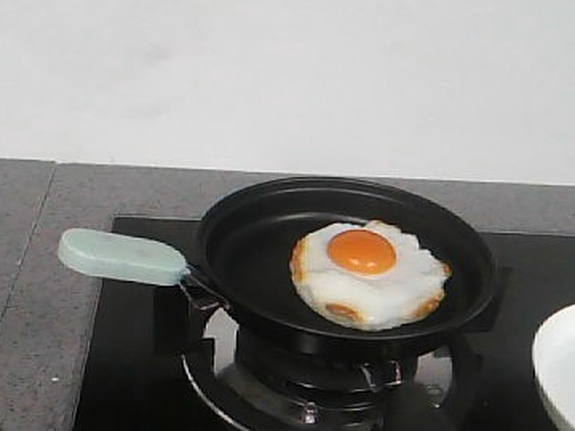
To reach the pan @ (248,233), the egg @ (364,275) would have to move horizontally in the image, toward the left.
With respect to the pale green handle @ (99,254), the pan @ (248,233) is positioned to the right in the frame.
